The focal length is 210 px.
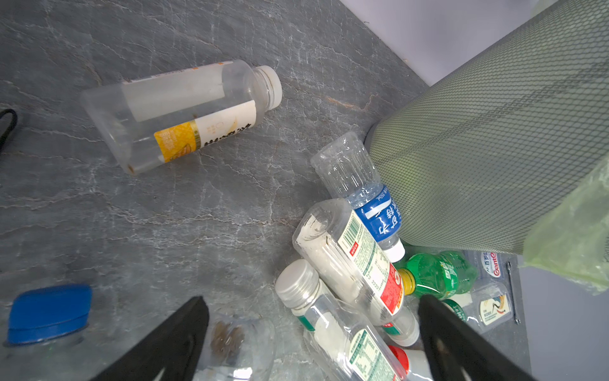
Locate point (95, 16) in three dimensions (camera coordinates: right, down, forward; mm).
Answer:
(-183, -138, 185)

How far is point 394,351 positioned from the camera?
0.884 feet

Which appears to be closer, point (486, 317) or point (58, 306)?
point (58, 306)

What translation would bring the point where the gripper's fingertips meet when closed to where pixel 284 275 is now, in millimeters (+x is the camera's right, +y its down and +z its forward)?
(-22, 29, 113)

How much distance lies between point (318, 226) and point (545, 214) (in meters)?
0.184

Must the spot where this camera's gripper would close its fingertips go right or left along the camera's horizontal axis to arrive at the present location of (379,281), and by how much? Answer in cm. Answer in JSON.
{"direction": "right", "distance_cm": 7.3}

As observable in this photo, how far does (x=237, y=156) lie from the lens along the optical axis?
22.9cm

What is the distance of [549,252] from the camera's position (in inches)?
7.04

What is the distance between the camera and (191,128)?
0.532 feet

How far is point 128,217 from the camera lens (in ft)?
0.567

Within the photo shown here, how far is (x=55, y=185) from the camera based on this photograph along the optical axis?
15.5cm

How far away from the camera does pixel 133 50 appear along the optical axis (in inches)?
7.69

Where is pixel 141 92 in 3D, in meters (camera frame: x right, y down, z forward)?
(-0.115, -0.062, 0.148)

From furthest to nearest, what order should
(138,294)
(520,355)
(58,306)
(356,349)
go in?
(520,355) → (356,349) → (138,294) → (58,306)

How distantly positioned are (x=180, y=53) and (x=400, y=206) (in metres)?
0.300

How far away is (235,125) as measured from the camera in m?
0.190

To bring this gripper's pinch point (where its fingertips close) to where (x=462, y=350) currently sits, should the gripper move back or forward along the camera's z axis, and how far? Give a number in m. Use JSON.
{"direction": "back", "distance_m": 0.027}

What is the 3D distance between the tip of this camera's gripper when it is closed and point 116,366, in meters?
0.064

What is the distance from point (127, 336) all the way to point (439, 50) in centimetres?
64.4

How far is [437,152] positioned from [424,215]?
0.250 feet

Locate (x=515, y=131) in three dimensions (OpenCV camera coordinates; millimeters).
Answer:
(171, -43, 176)

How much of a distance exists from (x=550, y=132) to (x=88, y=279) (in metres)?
0.353

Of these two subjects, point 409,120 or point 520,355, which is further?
point 520,355

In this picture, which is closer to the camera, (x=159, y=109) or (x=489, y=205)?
(x=159, y=109)

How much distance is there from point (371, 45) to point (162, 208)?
422mm

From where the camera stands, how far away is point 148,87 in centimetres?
15.1

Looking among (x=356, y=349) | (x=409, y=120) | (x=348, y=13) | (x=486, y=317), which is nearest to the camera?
(x=356, y=349)
